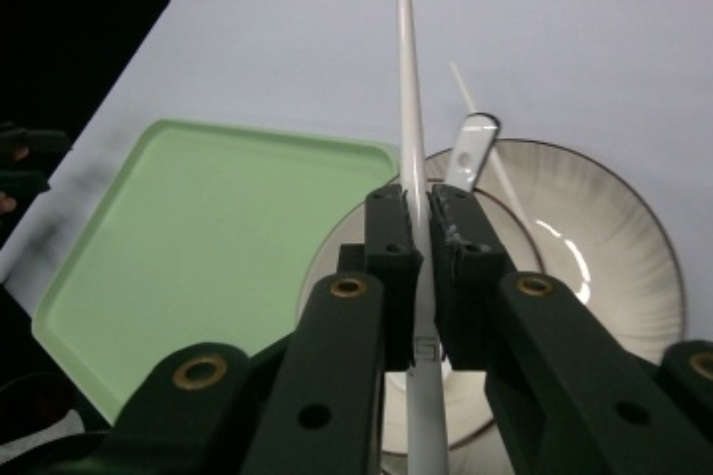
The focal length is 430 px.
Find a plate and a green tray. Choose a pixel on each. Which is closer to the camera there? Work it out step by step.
Plate: pixel (593, 240), depth ≈ 21.6 cm
Green tray: pixel (228, 198), depth ≈ 38.7 cm
Comparison: 21.6 < 38.7
Closer to the camera: plate
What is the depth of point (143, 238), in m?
0.43
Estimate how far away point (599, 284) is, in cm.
20.9
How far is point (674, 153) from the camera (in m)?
0.22
